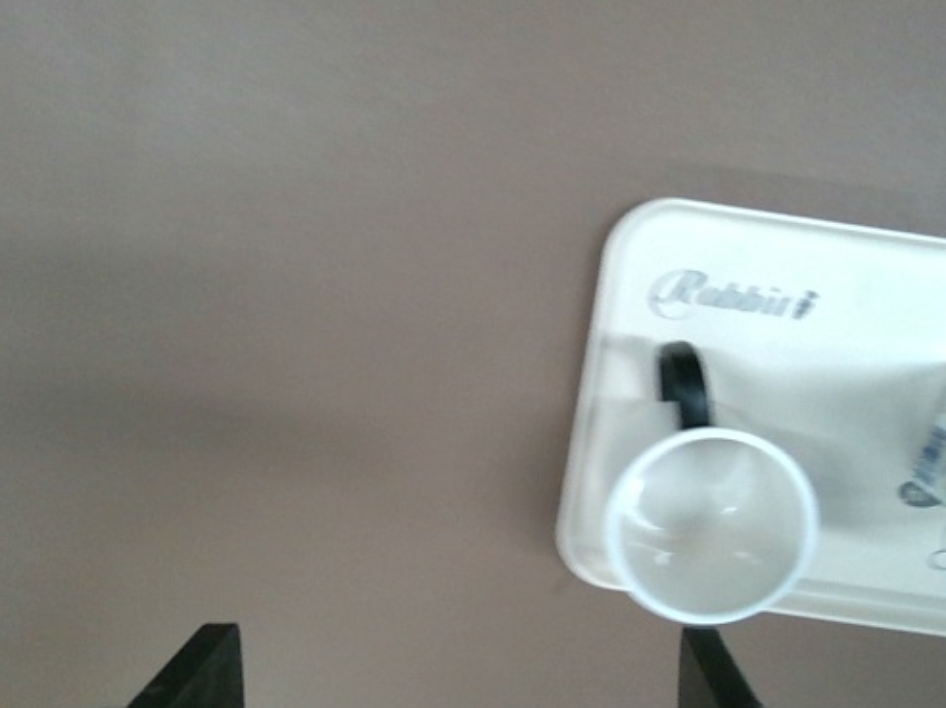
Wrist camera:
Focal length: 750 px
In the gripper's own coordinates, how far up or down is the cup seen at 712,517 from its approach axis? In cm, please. 3.6 cm down
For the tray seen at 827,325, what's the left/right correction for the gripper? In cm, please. 18.4 cm right
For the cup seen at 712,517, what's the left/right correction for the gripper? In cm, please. 12.8 cm right
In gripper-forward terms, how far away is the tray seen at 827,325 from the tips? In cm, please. 24.6 cm
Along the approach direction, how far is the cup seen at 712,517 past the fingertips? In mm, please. 261 mm
